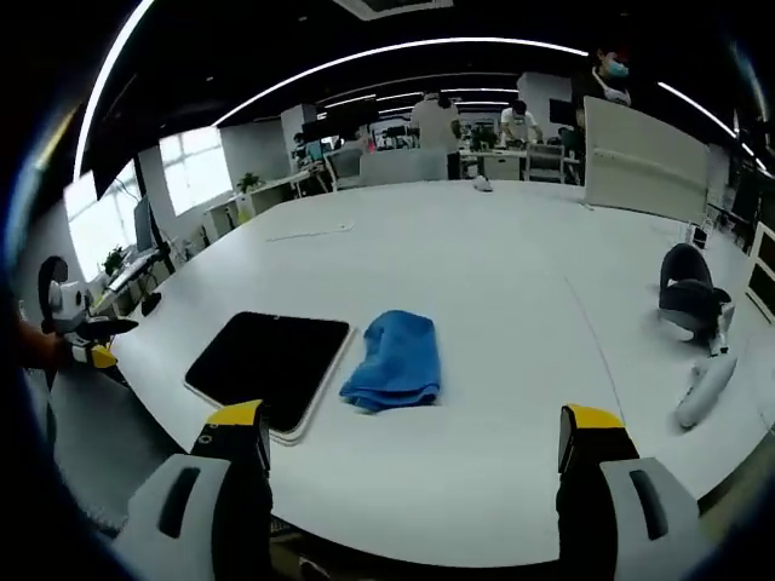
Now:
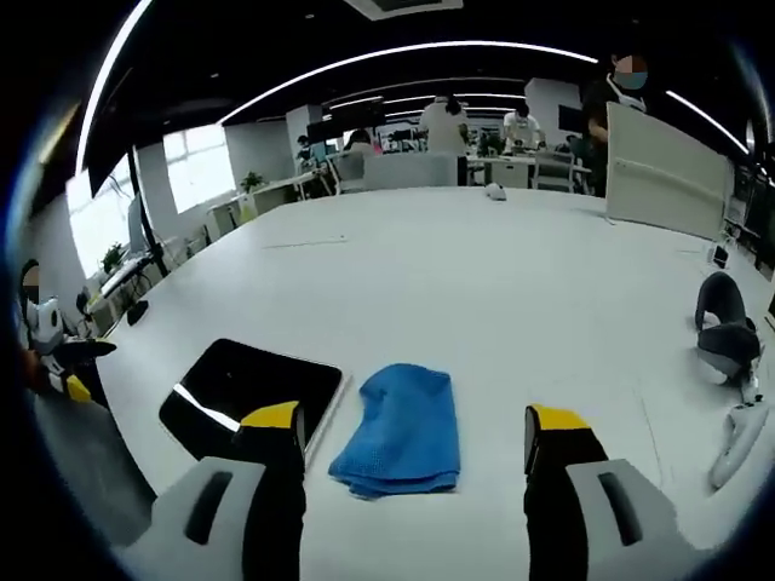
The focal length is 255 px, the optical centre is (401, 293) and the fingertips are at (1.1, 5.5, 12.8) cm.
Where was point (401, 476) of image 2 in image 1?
[395, 389]
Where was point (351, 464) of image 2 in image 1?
[358, 381]
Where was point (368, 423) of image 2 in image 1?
[370, 356]
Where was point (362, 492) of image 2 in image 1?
[365, 404]
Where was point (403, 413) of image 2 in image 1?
[396, 346]
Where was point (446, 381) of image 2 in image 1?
[429, 324]
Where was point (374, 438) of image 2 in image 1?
[375, 362]
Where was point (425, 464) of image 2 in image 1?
[414, 381]
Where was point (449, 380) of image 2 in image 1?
[432, 324]
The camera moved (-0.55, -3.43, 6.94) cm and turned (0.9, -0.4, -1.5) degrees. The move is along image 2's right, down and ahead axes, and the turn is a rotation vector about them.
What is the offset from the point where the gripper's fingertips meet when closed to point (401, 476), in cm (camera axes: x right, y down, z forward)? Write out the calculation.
Same point in image 1: (395, 389)
Lens distortion: too large to triangulate
Estimated depth ≈ 13.7 cm
Right of the camera ≈ 0.0 cm
Down from the camera ≈ 12.1 cm
From the fingertips = (right, down, depth) - fingertips = (0.0, 12.1, 13.7) - (1.1, 5.5, 12.8) = (-1.1, 6.6, 0.9) cm
Would the fingertips close on that exact spot? no
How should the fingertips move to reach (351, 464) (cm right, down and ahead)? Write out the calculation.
Same point in image 1: (358, 381)
Lens distortion: too large to triangulate
Estimated depth ≈ 14.1 cm
Right of the camera ≈ -3.4 cm
Down from the camera ≈ 11.5 cm
From the fingertips = (right, down, depth) - fingertips = (-3.4, 11.5, 14.1) - (1.1, 5.5, 12.8) = (-4.5, 6.0, 1.3) cm
Would the fingertips close on that exact spot? no
